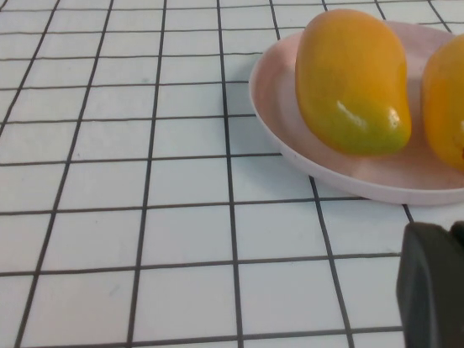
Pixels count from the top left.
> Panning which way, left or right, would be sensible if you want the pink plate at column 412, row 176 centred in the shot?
right
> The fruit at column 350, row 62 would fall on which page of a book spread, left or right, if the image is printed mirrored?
left
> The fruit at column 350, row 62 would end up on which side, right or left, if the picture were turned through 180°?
left
